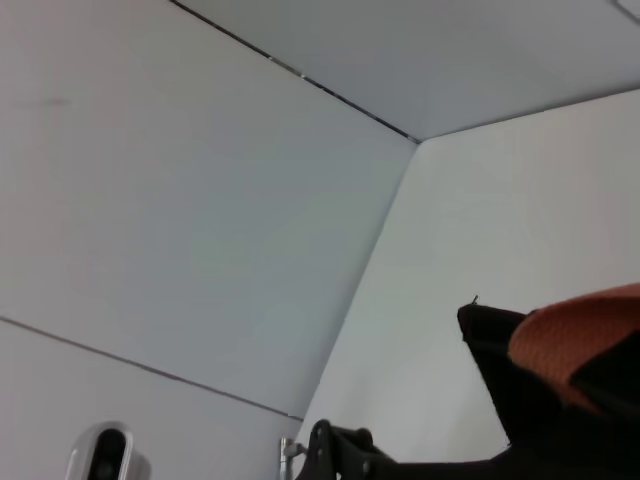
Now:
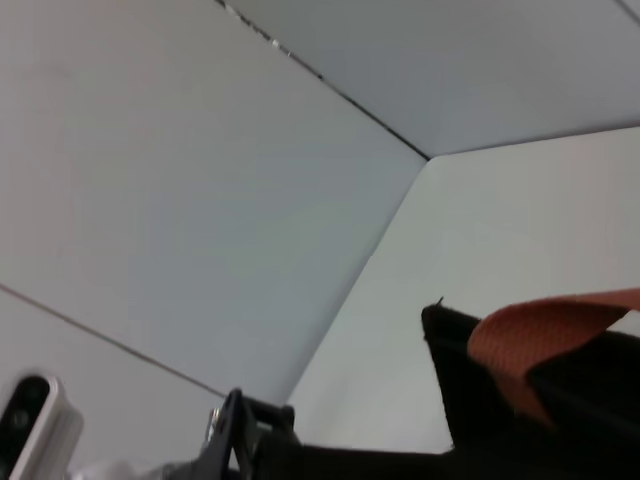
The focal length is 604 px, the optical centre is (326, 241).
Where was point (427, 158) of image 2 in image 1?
[418, 142]
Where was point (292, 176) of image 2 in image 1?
[288, 179]
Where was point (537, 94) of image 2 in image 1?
[521, 71]
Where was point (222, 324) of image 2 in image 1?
[239, 334]
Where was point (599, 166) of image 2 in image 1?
[591, 136]
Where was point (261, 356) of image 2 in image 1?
[281, 359]
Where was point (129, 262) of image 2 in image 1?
[139, 286]
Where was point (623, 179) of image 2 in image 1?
[616, 147]
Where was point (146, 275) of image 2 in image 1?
[158, 296]
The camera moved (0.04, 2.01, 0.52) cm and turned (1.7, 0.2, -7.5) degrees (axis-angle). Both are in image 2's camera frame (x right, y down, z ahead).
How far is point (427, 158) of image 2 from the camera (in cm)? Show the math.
Same point in image 1: (418, 142)
Lens distortion: small
With the camera's turn undone = (418, 142) rotated by (-1.7, -0.2, 7.5) degrees = (426, 173)
Parallax in y = 173 - 158 = 15 px
Pixels from centre = 173 - 241 = -68 px
Depth = (focal length × move down - pixels from centre × move ahead) / parallax = (604 × 2.01 - (-68) × 0.52) / 15 = (1214.04 - (-35.36)) / 15 = 1249.4 / 15 = 83.3 cm
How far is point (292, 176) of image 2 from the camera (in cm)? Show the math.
Same point in image 1: (288, 179)
Lens distortion: small
With the camera's turn undone = (288, 179) rotated by (-1.7, -0.2, 7.5) degrees = (293, 192)
Parallax in y = 192 - 176 = 16 px
Pixels from centre = 192 - 241 = -49 px
Depth = (focal length × move down - pixels from centre × move ahead) / parallax = (604 × 2.01 - (-49) × 0.52) / 16 = (1214.04 - (-25.48)) / 16 = 1239.52 / 16 = 77.5 cm
